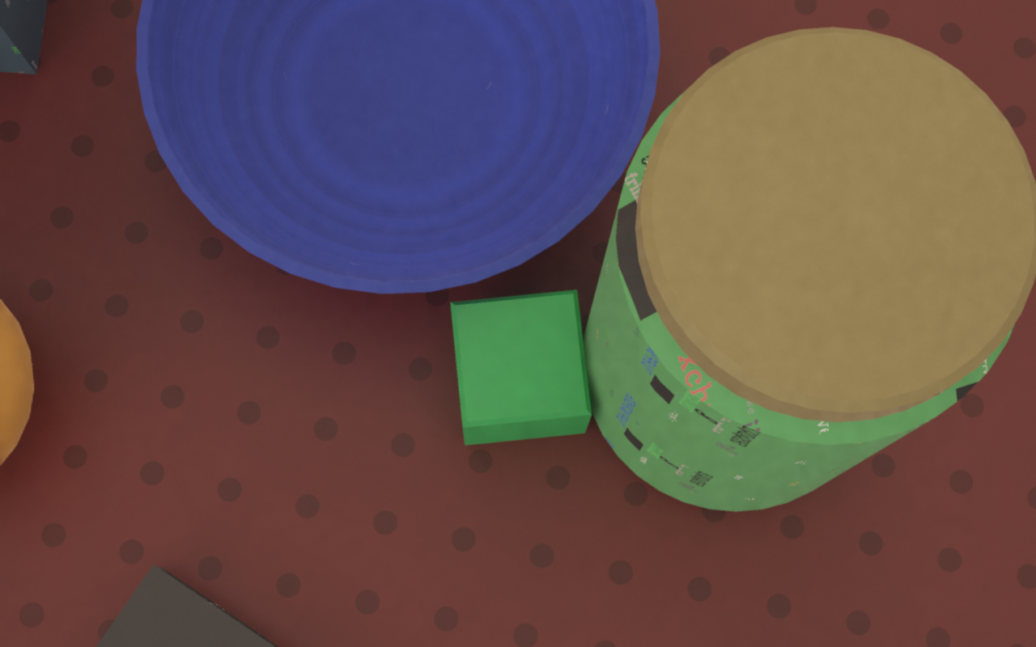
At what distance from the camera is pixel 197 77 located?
1.472 ft

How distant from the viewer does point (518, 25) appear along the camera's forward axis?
0.471 metres

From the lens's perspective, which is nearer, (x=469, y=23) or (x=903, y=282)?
(x=903, y=282)

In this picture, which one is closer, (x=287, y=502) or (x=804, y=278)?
(x=804, y=278)

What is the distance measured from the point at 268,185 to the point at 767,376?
0.200m

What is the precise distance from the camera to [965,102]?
0.310 meters

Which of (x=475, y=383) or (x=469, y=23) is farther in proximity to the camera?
(x=469, y=23)

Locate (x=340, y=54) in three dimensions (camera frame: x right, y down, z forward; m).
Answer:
(-0.053, -0.080, 0.469)

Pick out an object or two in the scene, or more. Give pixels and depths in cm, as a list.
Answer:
- cube [520,367]: 41.8 cm

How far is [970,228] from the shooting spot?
304mm

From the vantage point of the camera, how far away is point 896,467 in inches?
17.64

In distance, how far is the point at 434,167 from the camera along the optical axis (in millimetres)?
462

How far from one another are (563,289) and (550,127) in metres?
0.048

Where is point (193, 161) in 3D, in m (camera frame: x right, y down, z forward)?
(-0.089, -0.045, 0.433)

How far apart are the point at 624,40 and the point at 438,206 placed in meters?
0.072

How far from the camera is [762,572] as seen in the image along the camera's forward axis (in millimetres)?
441

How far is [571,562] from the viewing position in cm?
44.1

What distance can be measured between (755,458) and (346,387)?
14.7cm
